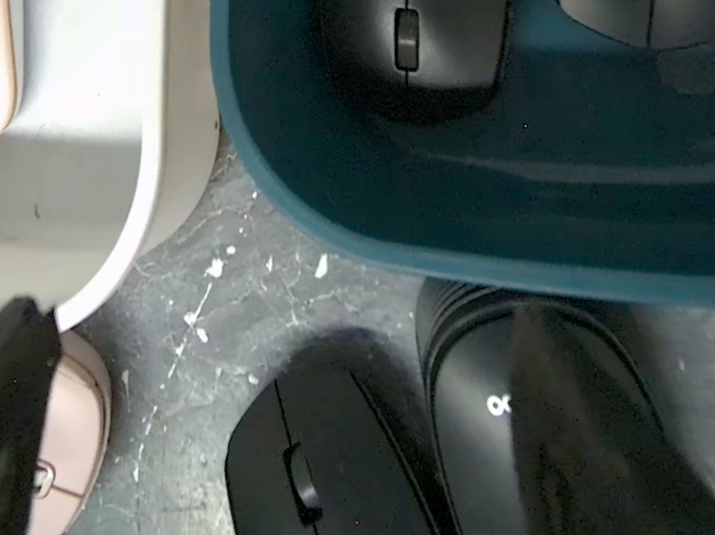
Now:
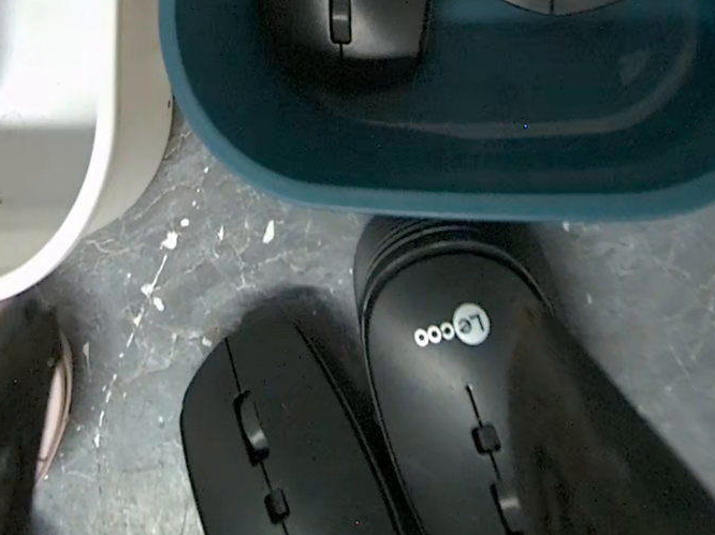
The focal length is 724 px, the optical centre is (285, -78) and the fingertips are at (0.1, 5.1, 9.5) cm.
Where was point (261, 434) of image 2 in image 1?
[313, 491]
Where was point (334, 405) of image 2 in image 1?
[393, 465]
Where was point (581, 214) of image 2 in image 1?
[685, 298]
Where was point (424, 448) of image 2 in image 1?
[494, 526]
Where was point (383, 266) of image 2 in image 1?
[449, 323]
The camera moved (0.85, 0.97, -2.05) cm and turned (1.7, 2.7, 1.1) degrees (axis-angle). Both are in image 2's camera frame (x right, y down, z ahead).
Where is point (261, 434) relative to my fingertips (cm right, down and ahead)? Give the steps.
In image 1: (313, 491)
Lens distortion: small
Without the rotation = (313, 491) rotated by (-1.7, -2.7, -1.1) degrees = (291, 526)
Disparity in y = 526 - 434 = 92 px
Pixels from centre = 526 - (-78) = 604 px
Depth = (focal length * move down - pixels from centre * move ahead) / disparity = (724 * 0.97 - 604 * (-2.05)) / 92 = (702.28 - (-1238.2)) / 92 = 1940.48 / 92 = 21.1 cm
Right of the camera ~ -0.7 cm
Down from the camera ~ 14.0 cm
From the fingertips = (right, down, depth) - fingertips = (-0.7, 14.0, 21.1) - (0.1, 5.1, 9.5) = (-0.8, 8.9, 11.6) cm
If I closed now, would that point be between the fingertips? no
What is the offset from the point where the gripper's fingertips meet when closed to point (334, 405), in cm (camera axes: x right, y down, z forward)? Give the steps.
In image 1: (393, 465)
Lens distortion: small
Without the rotation = (393, 465) rotated by (-1.7, -2.7, -1.1) degrees = (371, 494)
Disparity in y = 494 - 405 = 89 px
Pixels from centre = 494 - (-78) = 572 px
Depth = (focal length * move down - pixels from centre * move ahead) / disparity = (724 * 0.97 - 572 * (-2.05)) / 89 = (702.28 - (-1172.6)) / 89 = 1874.88 / 89 = 21.1 cm
Right of the camera ~ 1.4 cm
Down from the camera ~ 13.2 cm
From the fingertips = (right, down, depth) - fingertips = (1.4, 13.2, 21.1) - (0.1, 5.1, 9.5) = (1.3, 8.1, 11.6) cm
If I closed now, would that point be between the fingertips? no
